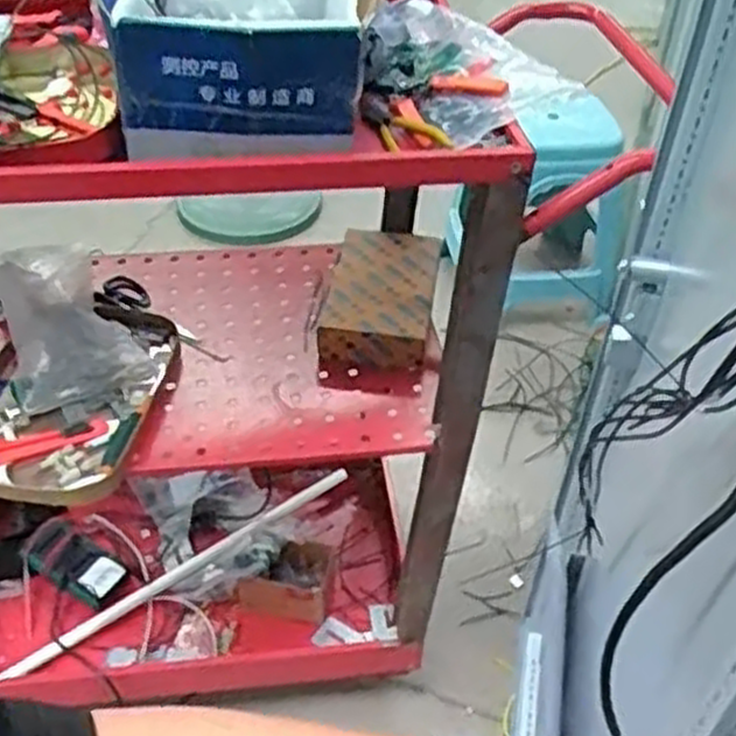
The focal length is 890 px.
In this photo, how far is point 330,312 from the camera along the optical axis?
3.718ft

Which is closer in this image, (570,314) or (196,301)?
(196,301)

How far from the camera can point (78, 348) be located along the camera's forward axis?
1.05 m

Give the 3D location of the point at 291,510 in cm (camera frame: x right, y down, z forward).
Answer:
(-13.1, 24.2, 153.3)

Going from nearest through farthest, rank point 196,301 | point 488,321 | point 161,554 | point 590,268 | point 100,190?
point 100,190, point 488,321, point 196,301, point 161,554, point 590,268

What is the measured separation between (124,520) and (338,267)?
0.61m

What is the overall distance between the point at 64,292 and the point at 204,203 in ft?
3.86

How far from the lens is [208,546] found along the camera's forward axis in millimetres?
1453

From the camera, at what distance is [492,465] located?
1.79 m

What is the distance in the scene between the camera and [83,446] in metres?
0.97

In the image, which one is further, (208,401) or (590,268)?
(590,268)

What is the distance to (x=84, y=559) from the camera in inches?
54.39

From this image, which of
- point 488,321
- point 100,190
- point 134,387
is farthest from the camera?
point 134,387

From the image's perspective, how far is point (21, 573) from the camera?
1.39 meters

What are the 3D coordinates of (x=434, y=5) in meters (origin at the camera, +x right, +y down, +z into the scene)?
(0.079, -0.430, 1.039)

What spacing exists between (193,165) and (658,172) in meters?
0.40

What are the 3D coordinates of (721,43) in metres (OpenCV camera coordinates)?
(0.272, -0.249, 0.680)

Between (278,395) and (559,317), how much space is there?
1.19m

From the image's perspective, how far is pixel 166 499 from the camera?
1440mm

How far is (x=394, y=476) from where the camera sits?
5.340 ft

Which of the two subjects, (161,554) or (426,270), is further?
(161,554)

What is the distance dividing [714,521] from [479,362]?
1.699ft

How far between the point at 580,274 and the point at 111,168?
151.6cm
